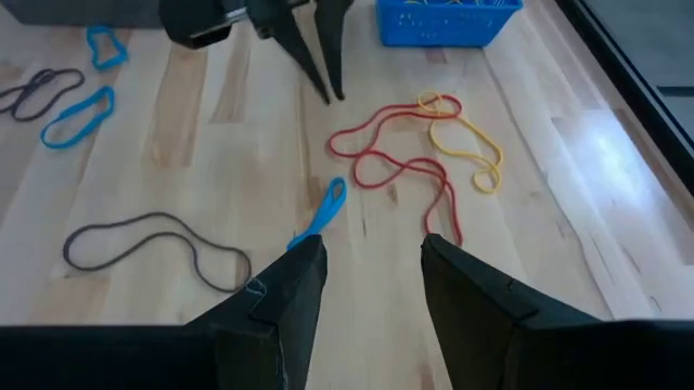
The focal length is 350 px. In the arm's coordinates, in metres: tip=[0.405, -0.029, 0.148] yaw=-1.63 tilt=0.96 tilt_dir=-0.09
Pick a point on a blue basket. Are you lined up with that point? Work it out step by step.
Blue basket: at (437, 22)
Going straight down, the gripper lands at: (352, 348)
Error right in the picture ≈ 0.091 m
Error up in the picture ≈ 0.315 m
Picture right, in the arm's axes = (cos(yaw), sin(yaw)) = (cos(-1.63), sin(-1.63)) = (-0.059, -0.998)
Picture up, in the arm's axes = (-sin(yaw), cos(yaw)) = (0.998, -0.059)
Move = error right * picture right + error up * picture up = 0.091 * (-0.059, -0.998) + 0.315 * (0.998, -0.059) = (0.309, -0.109) m
New position = tip + move = (0.405, -0.029) + (0.309, -0.109) = (0.714, -0.138) m
Distance to move = sqrt(0.309^2 + (-0.109)^2) = 0.328 m
Lined up (within 0.02 m)? 0.328 >= 0.02, so no
